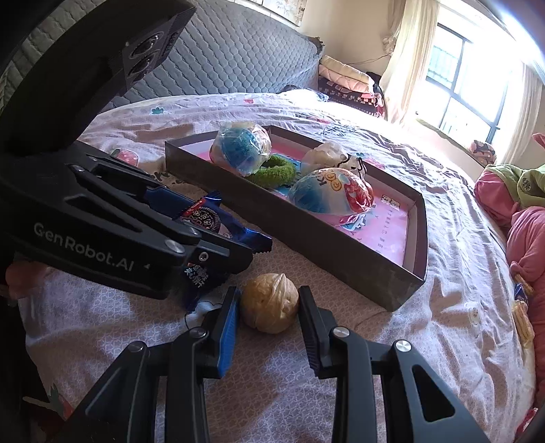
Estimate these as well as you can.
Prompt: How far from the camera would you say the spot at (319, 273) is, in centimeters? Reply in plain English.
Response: In camera coordinates, the spot at (319, 273) has a depth of 15.3 cm.

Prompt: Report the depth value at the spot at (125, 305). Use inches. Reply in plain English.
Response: Measured from the camera, the spot at (125, 305) is 4.1 in away.

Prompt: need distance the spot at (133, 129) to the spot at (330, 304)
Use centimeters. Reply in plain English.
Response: The direct distance between the spot at (133, 129) and the spot at (330, 304) works out to 46.4 cm.

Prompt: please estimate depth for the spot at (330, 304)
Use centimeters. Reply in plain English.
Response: The spot at (330, 304) has a depth from the camera of 13.1 cm.

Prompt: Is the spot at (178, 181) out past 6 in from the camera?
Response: yes

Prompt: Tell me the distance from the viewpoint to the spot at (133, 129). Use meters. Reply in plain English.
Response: Measured from the camera, the spot at (133, 129) is 0.340 m away.

